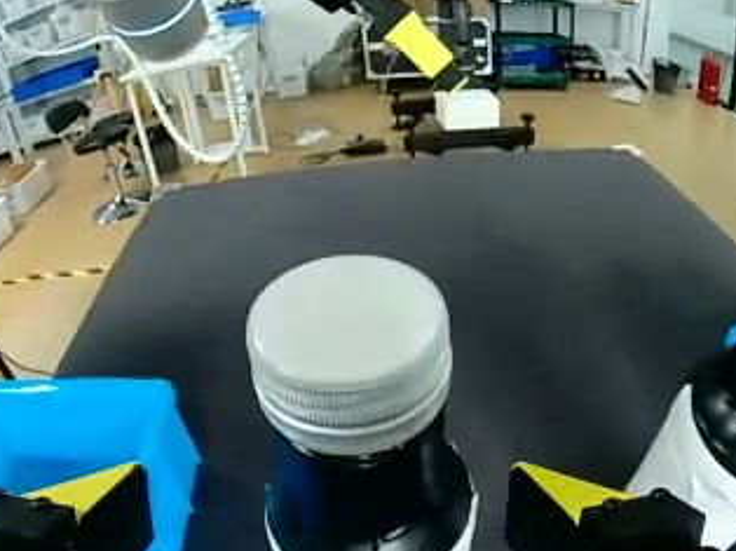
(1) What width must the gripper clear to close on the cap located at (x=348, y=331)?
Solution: The span of the cap located at (x=348, y=331) from edge to edge is 3.6 cm.
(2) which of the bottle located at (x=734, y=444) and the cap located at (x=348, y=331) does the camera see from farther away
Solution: Depth comparison of the bottle located at (x=734, y=444) and the cap located at (x=348, y=331): the farther is the bottle.
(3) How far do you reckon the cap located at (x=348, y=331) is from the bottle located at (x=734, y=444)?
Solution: The distance from the cap located at (x=348, y=331) to the bottle located at (x=734, y=444) is 13.7 cm.
